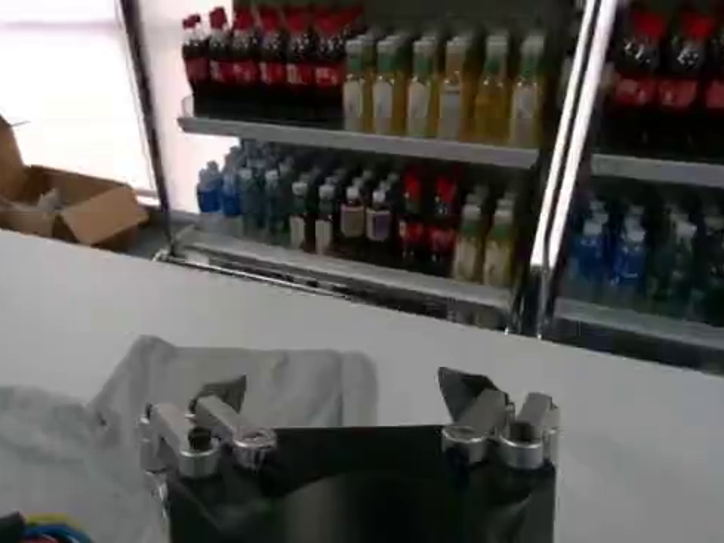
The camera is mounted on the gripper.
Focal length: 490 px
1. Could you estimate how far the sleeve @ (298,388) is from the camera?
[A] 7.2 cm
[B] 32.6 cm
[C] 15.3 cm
B
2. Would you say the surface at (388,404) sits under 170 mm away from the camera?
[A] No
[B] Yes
A
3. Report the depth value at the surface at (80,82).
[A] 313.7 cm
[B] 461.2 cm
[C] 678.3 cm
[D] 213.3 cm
D
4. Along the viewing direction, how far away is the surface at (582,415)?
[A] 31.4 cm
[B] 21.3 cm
A
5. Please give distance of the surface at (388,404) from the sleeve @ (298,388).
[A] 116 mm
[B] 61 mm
B
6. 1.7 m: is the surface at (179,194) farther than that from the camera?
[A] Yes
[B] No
A
